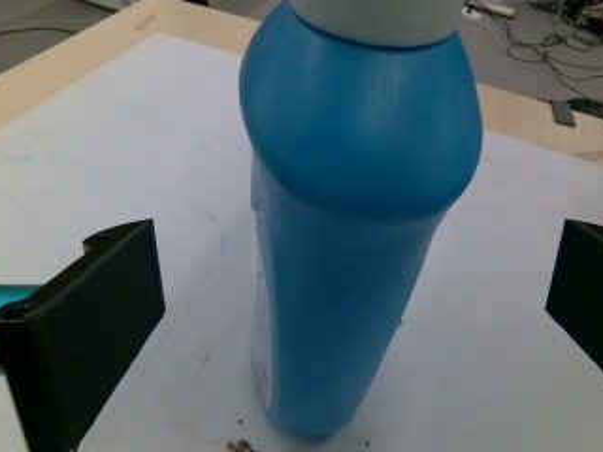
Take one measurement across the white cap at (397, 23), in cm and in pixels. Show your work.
Physical size ≈ 2.6 cm
Edge pixels: (309, 23), (455, 23)
Size in pixels = 455 - 309 = 146 px
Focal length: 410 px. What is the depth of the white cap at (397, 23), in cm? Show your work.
Distance = focal length × physical size / size in pixels = 410 × 2.6 / 146 = 7.3 cm
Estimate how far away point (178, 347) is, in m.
0.208
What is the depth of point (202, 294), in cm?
22.9
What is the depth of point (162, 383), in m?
0.195
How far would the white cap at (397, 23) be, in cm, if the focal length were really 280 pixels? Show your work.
Distance = focal length × physical size / size in pixels = 280 × 2.6 / 146 = 5.0 cm
